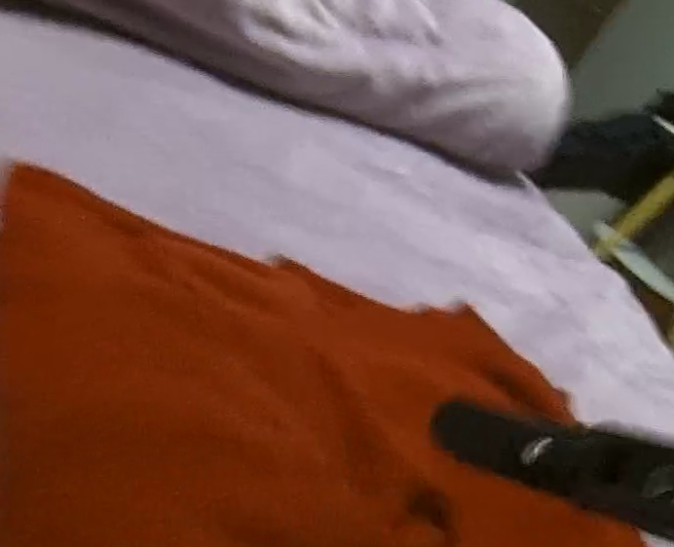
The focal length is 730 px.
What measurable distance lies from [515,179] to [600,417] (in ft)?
1.826

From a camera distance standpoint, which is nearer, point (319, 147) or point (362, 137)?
point (319, 147)

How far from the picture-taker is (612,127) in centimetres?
233.4

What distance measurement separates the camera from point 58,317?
0.231 m

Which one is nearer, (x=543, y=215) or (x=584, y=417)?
(x=584, y=417)

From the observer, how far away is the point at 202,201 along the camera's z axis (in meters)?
0.469

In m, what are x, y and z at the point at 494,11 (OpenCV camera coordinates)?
(0.210, -0.365, 0.931)

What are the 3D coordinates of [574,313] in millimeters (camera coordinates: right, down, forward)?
(215, 32, 632)

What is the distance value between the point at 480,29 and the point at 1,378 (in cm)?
82.6

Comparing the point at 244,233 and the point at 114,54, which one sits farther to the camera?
the point at 114,54

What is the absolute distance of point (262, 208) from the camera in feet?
1.656

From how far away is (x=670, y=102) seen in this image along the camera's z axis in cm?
227.2

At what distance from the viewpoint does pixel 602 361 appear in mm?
572

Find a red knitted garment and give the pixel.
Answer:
[240, 425]

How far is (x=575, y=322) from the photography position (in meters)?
0.612

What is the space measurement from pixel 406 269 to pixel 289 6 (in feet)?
1.225

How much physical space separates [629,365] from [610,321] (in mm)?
77

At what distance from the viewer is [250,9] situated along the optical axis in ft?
2.335
